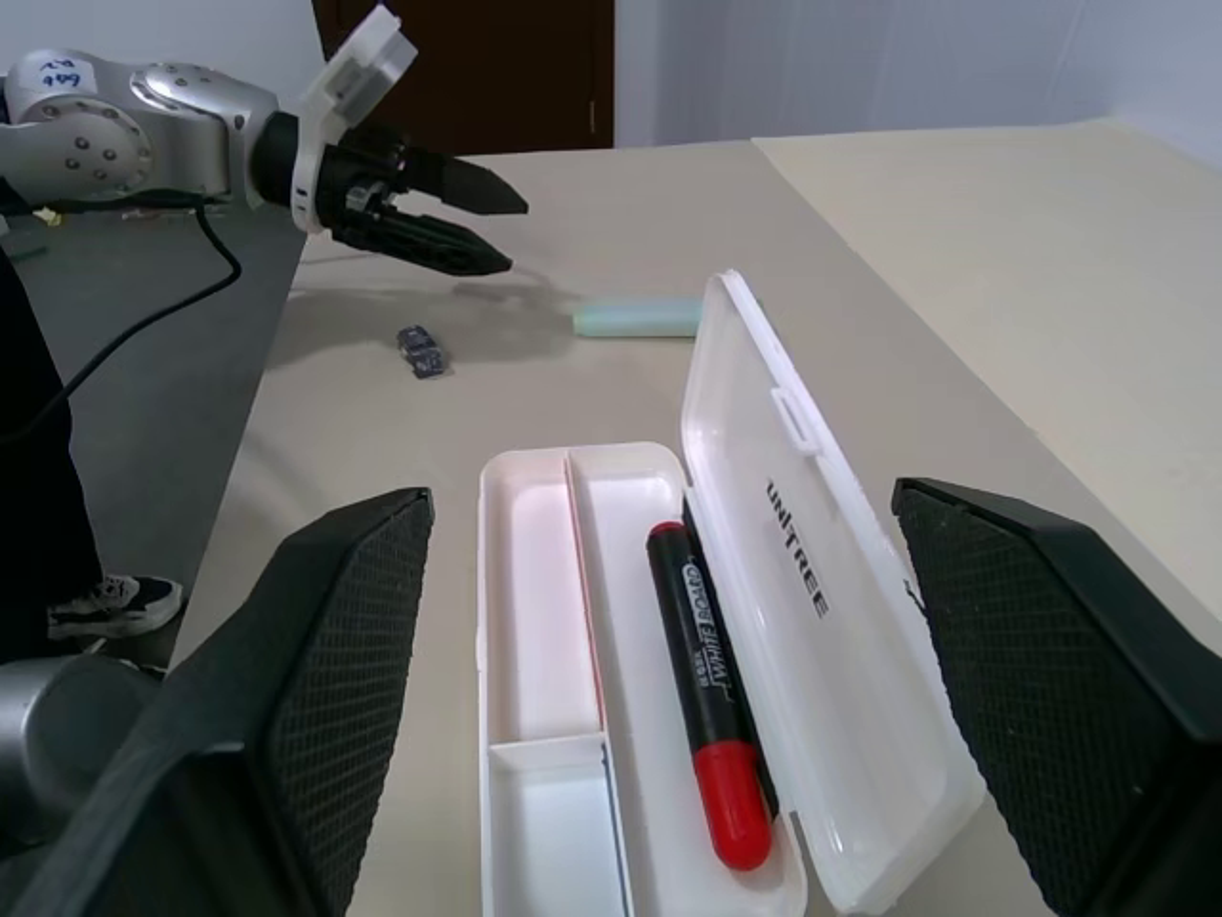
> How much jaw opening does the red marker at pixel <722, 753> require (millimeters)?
I'd say 19 mm.
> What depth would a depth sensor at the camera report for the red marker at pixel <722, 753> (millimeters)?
Estimated at 220 mm.
